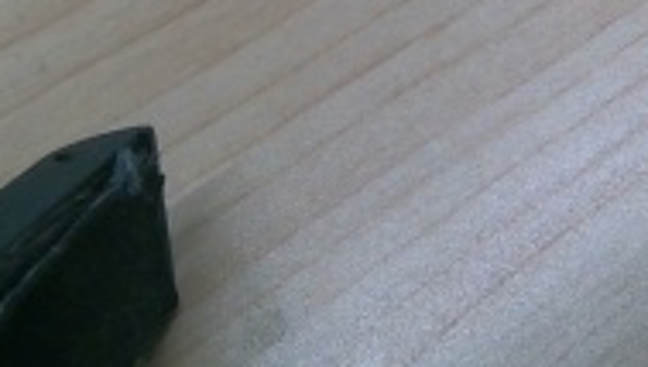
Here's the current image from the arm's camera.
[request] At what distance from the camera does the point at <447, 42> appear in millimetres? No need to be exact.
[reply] 120 mm.
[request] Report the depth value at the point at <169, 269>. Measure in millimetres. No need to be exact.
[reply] 106 mm.
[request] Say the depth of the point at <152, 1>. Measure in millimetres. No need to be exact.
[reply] 131 mm.
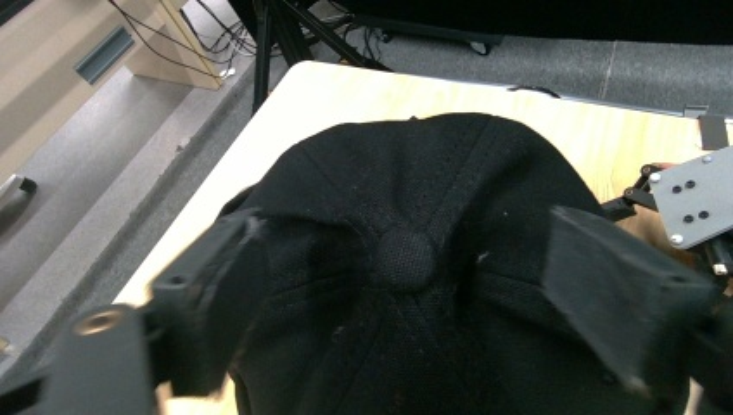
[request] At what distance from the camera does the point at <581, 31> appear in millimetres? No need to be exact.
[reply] 1176 mm.
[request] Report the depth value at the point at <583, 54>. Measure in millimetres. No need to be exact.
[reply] 1258 mm.
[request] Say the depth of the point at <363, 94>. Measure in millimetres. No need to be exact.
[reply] 517 mm.
